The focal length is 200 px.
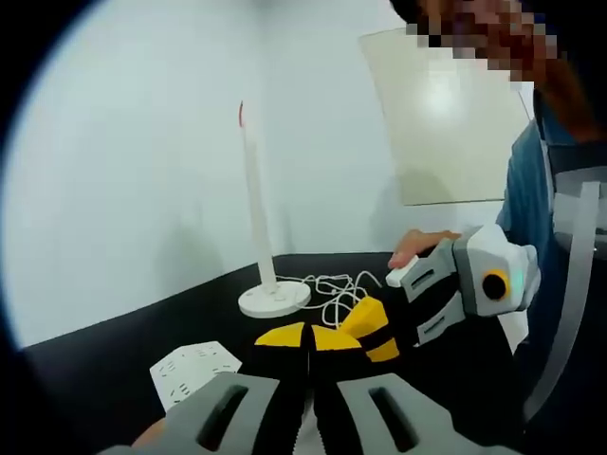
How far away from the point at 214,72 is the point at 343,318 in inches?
36.82

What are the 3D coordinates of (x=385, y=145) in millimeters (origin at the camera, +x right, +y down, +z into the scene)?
(267, -293, 596)

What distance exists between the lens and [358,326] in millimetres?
134

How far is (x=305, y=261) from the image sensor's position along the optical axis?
689 millimetres

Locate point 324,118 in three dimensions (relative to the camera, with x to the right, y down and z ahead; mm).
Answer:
(71, -439, 689)

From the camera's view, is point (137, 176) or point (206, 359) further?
point (137, 176)

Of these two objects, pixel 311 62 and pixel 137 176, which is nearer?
pixel 137 176

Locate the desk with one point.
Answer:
[114,355]

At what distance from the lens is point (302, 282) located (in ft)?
1.574

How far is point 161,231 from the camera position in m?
0.443

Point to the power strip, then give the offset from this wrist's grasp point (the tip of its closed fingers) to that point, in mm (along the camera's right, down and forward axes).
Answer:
(194, 370), offset (-108, 86, 16)

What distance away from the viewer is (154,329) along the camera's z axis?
0.262 m

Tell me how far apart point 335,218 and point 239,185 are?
379 mm

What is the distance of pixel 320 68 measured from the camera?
0.642 meters

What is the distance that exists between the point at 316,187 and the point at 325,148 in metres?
0.157

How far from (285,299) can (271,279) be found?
6.5cm

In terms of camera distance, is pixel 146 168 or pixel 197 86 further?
pixel 197 86

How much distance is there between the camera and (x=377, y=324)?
134mm

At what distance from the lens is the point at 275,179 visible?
866mm
